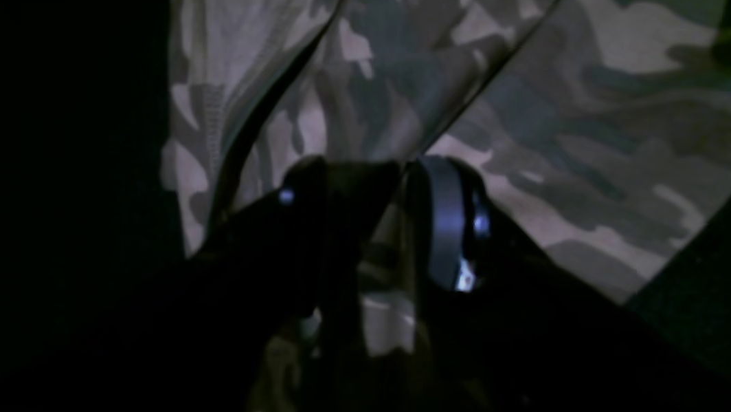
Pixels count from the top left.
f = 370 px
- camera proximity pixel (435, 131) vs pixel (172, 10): pixel (435, 131)
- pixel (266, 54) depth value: 14.3 cm
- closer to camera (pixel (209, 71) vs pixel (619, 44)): pixel (619, 44)
